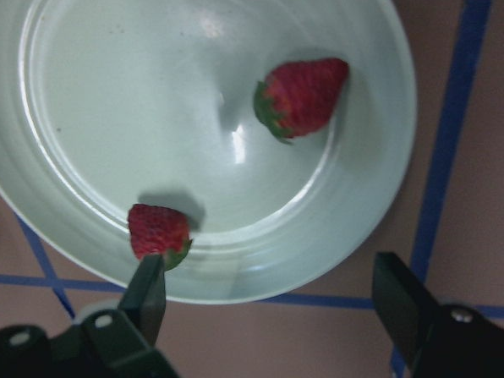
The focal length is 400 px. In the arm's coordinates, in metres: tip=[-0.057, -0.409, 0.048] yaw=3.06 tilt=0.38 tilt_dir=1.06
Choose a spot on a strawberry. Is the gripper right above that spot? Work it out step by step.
Strawberry: at (296, 99)
Spot straight below the gripper: (279, 205)
Gap right in the image ≈ 0.006 m
Gap up in the image ≈ 0.060 m
Image right, in the arm's axes = (cos(yaw), sin(yaw)) = (cos(3.06), sin(3.06)) = (-0.997, 0.082)
Image up, in the arm's axes = (-sin(yaw), cos(yaw)) = (-0.082, -0.997)
Move = gap right · image right + gap up · image up = 0.006 · (-0.997, 0.082) + 0.060 · (-0.082, -0.997) = (-0.011, -0.059) m
New position = tip + move = (-0.057, -0.409) + (-0.011, -0.059) = (-0.068, -0.468) m
Length of the move = √((-0.011)² + (-0.059)²) = 0.060 m
Lined up (within 0.02 m)? 0.060 ≥ 0.02, so no
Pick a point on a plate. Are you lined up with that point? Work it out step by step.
Plate: at (110, 82)
Spot straight below the gripper: (279, 205)
Gap right in the image ≈ -0.078 m
Gap up in the image ≈ 0.060 m
Image right, in the arm's axes = (cos(yaw), sin(yaw)) = (cos(3.06), sin(3.06)) = (-0.997, 0.082)
Image up, in the arm's axes = (-sin(yaw), cos(yaw)) = (-0.082, -0.997)
Move = gap right · image right + gap up · image up = -0.078 · (-0.997, 0.082) + 0.060 · (-0.082, -0.997) = (0.073, -0.066) m
New position = tip + move = (-0.057, -0.409) + (0.073, -0.066) = (0.016, -0.475) m
Length of the move = √(0.073² + (-0.066)²) = 0.098 m
Lined up (within 0.02 m)? 0.098 ≥ 0.02, so no
